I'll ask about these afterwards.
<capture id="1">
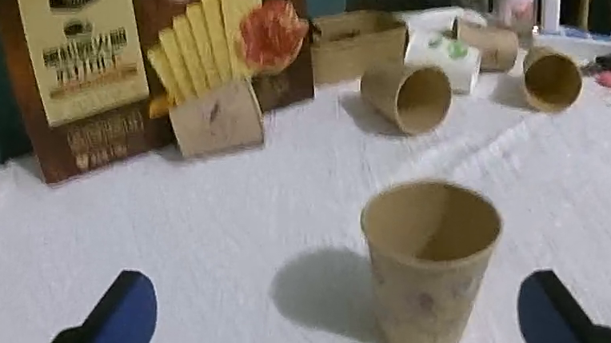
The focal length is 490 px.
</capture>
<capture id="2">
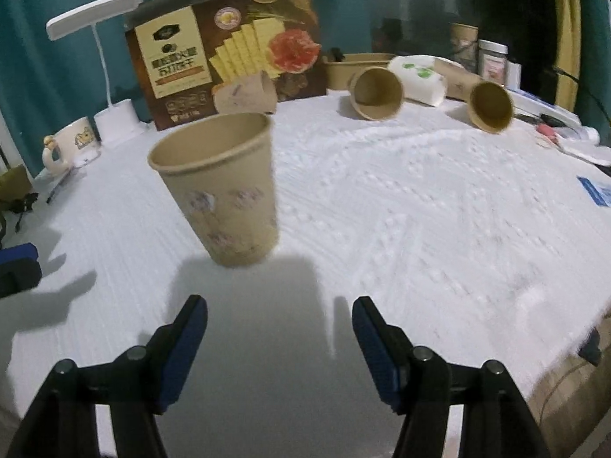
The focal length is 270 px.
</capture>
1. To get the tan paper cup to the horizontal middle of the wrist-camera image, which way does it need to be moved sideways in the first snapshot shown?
Left
